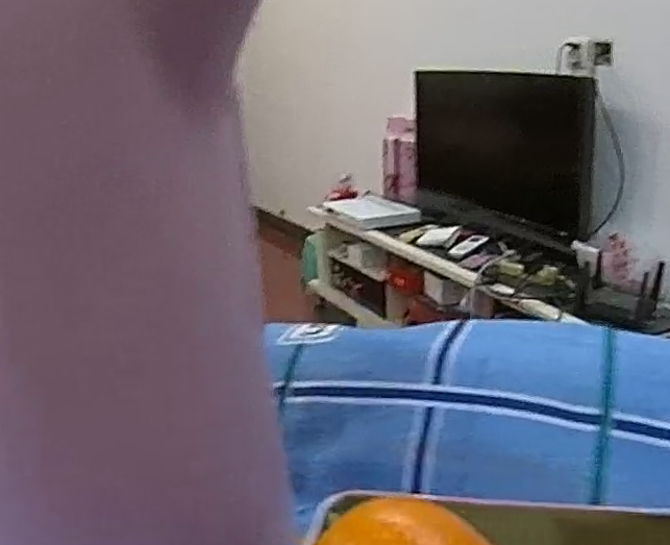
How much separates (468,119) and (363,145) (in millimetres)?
964

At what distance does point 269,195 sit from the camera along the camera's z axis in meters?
3.948

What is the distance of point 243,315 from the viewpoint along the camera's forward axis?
20.8cm

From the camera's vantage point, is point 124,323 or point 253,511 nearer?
point 124,323

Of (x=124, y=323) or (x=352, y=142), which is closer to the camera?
(x=124, y=323)

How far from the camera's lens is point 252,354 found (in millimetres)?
216

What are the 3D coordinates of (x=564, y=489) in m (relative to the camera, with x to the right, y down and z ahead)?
(0.093, 0.086, 0.236)

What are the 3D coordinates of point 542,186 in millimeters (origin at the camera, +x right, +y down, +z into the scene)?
(561, -256, 1699)

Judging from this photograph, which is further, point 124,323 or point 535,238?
point 535,238

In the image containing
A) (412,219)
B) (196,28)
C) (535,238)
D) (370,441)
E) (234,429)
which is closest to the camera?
(196,28)

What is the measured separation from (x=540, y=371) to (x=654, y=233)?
1456 millimetres

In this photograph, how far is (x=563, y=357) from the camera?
10.92 inches

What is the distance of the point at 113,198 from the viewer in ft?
0.518

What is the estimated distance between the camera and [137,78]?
15.3cm

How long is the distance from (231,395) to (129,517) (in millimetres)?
51

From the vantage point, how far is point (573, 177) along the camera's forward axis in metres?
1.594

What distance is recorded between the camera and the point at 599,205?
5.501ft

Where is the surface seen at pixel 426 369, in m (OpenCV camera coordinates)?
(0.042, 0.045, 0.291)

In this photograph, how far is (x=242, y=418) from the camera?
20.8cm

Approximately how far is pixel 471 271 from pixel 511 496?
1.458m

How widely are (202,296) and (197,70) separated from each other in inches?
2.55

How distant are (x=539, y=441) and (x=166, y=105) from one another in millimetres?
196

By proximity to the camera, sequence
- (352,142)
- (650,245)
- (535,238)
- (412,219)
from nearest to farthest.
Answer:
(650,245) → (535,238) → (412,219) → (352,142)
